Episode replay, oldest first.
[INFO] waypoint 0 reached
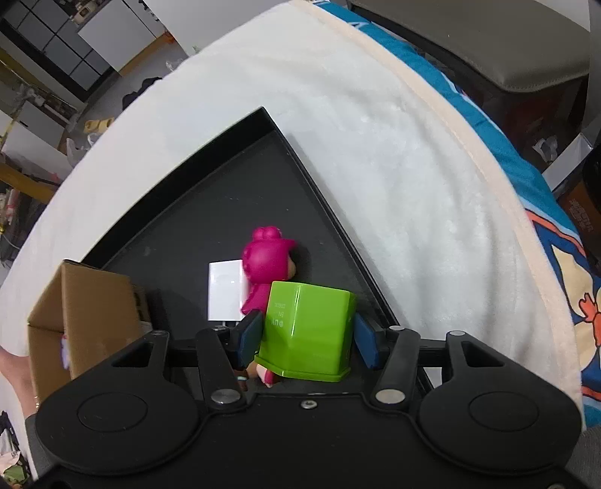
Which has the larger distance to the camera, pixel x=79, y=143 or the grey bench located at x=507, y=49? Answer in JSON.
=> {"result": "pixel x=79, y=143"}
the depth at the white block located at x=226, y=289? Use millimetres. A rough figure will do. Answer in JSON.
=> {"result_mm": 199}
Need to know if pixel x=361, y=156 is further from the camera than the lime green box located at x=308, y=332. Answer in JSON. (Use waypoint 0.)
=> {"result": true}
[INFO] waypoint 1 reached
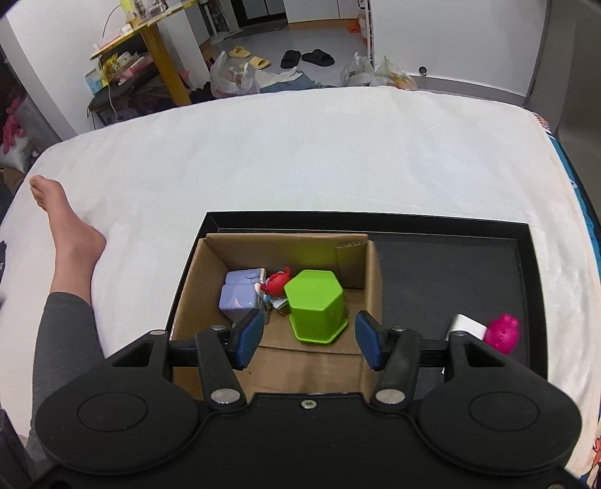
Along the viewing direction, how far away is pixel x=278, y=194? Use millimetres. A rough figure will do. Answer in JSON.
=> {"result_mm": 386}
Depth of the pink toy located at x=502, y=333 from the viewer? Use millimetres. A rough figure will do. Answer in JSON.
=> {"result_mm": 207}
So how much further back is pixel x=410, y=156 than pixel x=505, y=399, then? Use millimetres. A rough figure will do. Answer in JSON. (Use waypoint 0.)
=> {"result_mm": 157}
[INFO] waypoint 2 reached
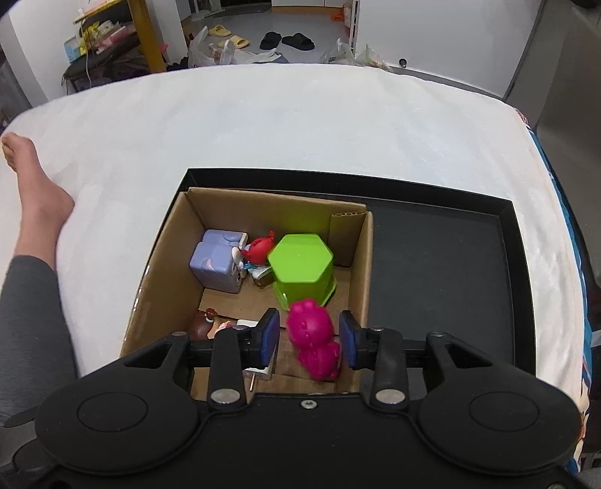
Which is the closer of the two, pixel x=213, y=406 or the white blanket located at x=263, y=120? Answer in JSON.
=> {"result": "pixel x=213, y=406"}
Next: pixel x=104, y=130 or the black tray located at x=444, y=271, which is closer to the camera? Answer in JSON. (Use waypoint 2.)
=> {"result": "black tray located at x=444, y=271"}
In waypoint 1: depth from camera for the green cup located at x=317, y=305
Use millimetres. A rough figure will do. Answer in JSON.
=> {"result_mm": 221}
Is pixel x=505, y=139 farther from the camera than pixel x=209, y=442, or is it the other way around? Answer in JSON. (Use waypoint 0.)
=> {"result": "pixel x=505, y=139"}
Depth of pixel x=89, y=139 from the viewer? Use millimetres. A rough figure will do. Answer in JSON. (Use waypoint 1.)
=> {"result_mm": 674}
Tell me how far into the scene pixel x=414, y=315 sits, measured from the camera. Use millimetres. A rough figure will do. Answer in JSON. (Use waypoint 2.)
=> {"result_mm": 255}
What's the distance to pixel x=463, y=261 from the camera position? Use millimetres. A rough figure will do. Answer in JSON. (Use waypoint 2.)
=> {"result_mm": 278}
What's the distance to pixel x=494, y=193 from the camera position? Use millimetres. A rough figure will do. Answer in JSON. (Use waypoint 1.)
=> {"result_mm": 327}
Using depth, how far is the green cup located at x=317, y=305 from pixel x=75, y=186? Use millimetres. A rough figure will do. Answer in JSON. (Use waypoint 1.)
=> {"result_mm": 751}
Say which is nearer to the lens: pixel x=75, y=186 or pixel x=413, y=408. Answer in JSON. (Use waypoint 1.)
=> {"result": "pixel x=413, y=408"}
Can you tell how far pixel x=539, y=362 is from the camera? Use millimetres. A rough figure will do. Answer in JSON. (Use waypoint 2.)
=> {"result_mm": 218}
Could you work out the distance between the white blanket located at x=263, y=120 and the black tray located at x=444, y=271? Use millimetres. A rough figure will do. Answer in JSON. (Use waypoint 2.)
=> {"result_mm": 332}
